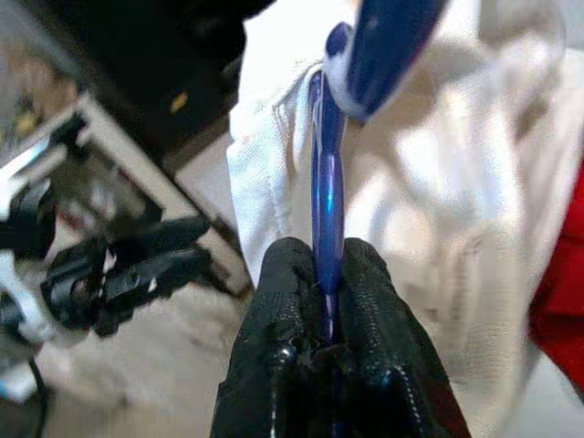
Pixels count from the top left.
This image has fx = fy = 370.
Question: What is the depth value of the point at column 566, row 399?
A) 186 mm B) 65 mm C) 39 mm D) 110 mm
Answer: A) 186 mm

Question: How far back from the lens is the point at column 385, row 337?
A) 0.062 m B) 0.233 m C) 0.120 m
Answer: A) 0.062 m

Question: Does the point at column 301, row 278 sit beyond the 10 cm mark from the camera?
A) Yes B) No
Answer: B) No

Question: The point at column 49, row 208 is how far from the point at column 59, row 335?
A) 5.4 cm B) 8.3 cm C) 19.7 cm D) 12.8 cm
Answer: B) 8.3 cm

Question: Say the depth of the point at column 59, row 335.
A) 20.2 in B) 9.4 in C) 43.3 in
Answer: B) 9.4 in

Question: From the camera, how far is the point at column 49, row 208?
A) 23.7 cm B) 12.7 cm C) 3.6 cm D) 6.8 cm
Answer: A) 23.7 cm

